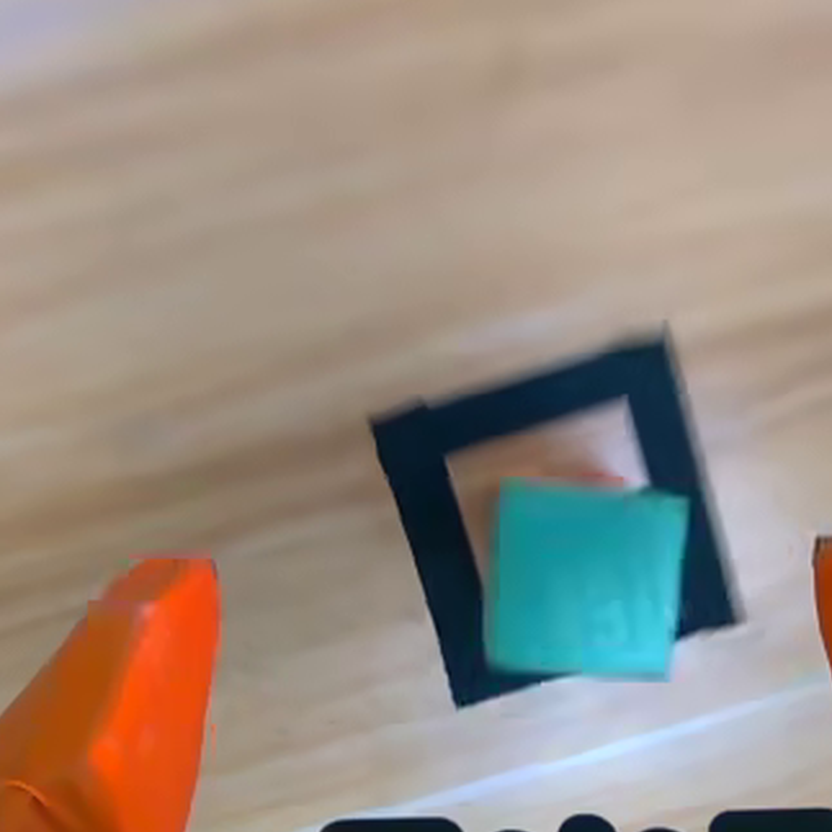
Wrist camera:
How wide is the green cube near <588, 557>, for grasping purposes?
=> It measures about 4.9 cm.
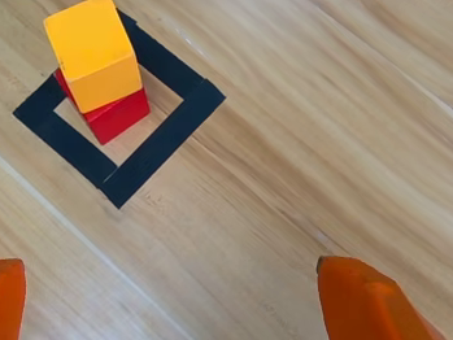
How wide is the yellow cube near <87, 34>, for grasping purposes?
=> It measures about 3.8 cm.
